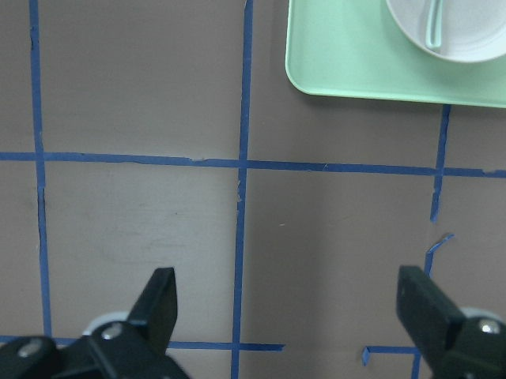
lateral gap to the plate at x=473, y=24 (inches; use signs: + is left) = -9
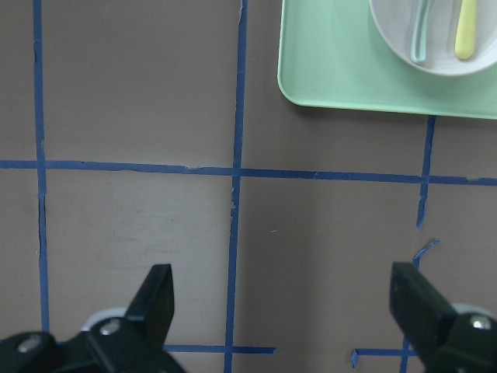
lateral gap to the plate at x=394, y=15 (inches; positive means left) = -6
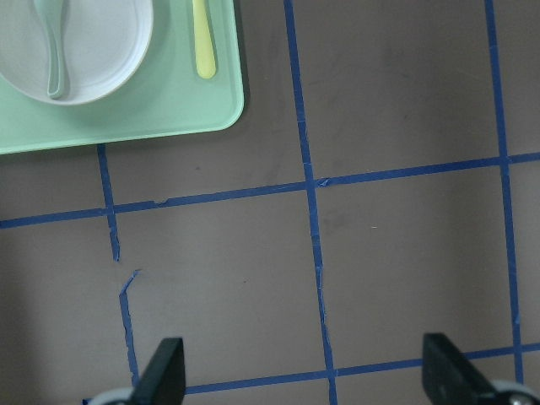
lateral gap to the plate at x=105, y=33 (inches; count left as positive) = 8
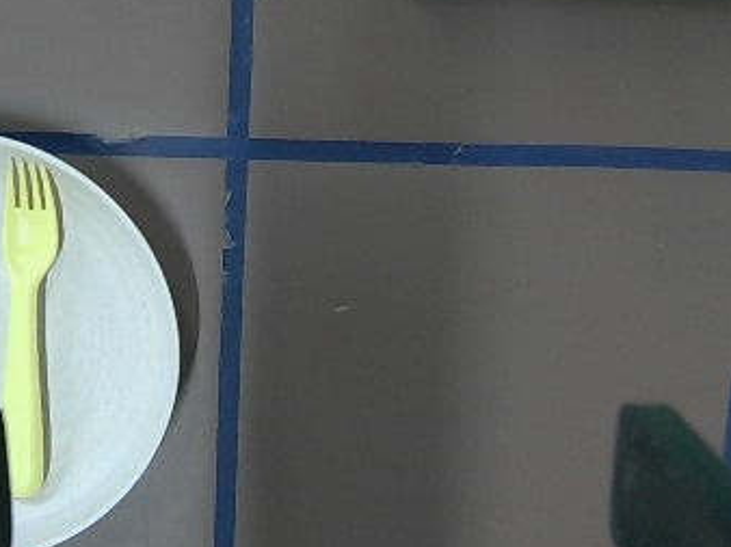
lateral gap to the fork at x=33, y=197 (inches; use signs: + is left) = 4
